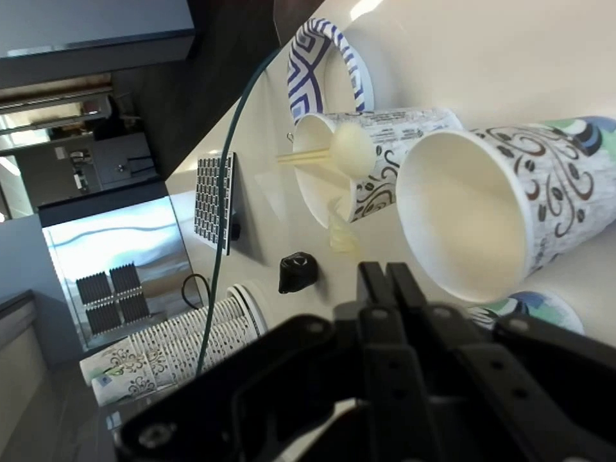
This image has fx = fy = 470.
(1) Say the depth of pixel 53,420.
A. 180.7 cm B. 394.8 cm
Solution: A.
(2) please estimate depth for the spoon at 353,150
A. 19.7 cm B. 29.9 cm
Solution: B.
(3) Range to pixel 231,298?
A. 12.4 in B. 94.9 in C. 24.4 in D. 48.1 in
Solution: D.
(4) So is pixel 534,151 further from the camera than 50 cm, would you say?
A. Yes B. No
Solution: B.
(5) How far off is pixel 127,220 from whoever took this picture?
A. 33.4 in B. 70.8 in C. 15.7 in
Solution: B.
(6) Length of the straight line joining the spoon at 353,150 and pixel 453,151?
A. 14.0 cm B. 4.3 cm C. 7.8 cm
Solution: C.
